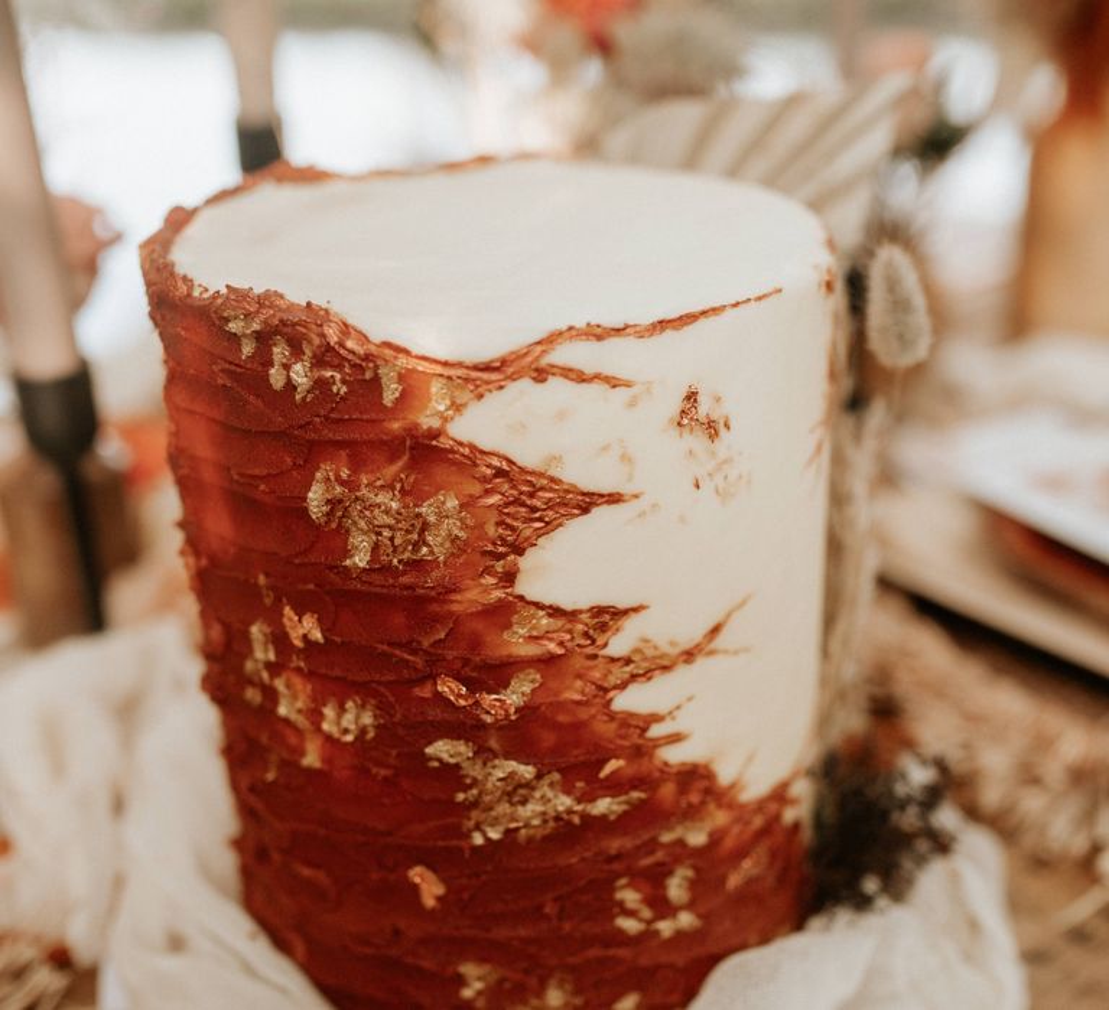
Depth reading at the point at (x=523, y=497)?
15.0 inches.
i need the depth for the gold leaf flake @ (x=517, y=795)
16.0 inches.
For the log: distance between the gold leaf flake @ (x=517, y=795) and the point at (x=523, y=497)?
2.9 inches.
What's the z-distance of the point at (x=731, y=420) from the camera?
15.6 inches.
